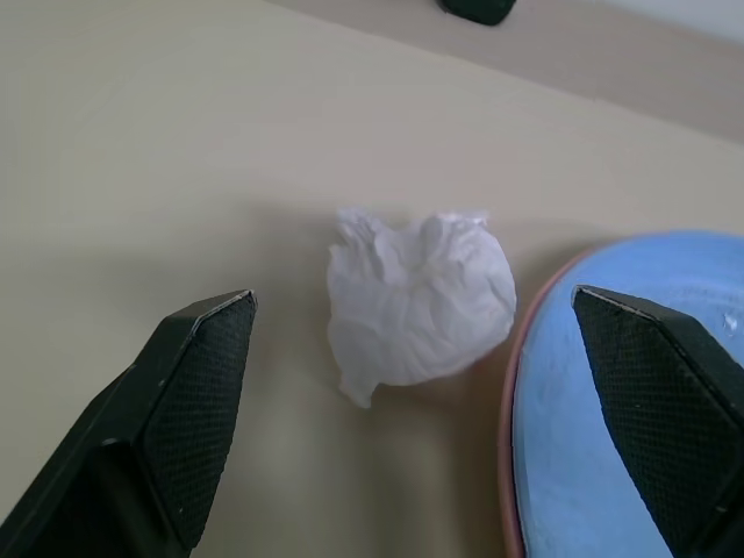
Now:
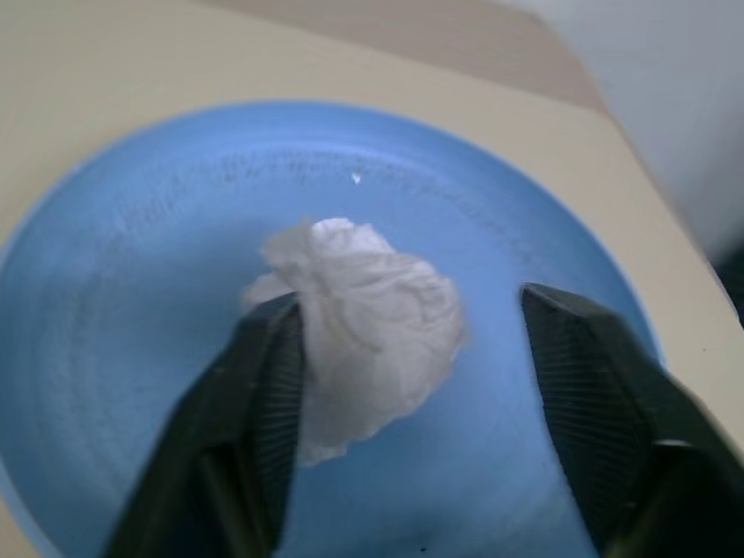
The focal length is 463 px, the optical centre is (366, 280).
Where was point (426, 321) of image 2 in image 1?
moved
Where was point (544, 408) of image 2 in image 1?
on the gripper
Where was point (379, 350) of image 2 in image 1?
moved
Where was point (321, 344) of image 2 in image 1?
moved
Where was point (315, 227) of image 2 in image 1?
moved
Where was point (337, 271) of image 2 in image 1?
moved
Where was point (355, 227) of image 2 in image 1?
moved
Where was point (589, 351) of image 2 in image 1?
on the gripper
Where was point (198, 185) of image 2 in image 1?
hidden
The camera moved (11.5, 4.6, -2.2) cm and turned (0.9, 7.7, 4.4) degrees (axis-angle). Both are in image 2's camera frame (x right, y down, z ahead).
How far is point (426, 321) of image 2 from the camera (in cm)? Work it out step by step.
In image 1: it moved, so can't triangulate
Depth: about 10.8 cm
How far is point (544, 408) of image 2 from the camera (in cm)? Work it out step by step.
In image 1: it moves with the camera, so can't triangulate
Depth: about 9.1 cm
